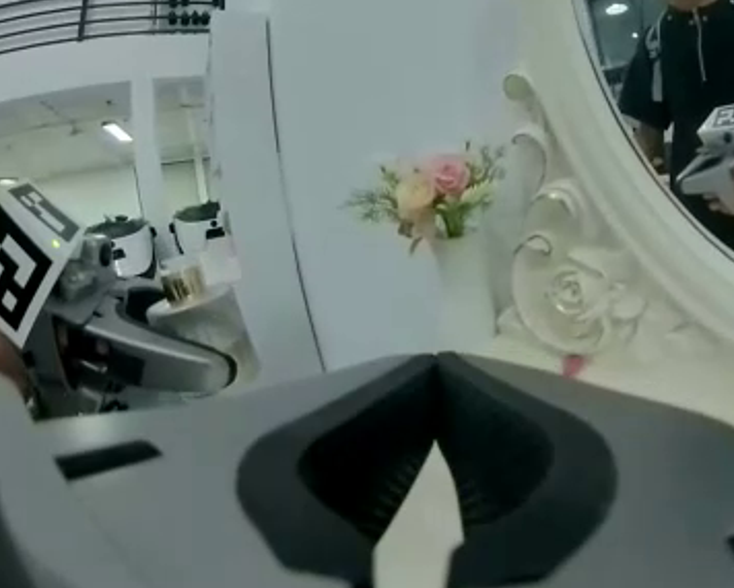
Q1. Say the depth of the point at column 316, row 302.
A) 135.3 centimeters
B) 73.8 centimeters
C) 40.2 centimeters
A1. A

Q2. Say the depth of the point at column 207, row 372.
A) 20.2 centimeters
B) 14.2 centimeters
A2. A

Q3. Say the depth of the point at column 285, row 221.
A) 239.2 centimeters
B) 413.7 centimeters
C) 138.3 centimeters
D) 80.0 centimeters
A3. C

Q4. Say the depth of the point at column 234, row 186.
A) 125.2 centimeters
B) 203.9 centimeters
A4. A

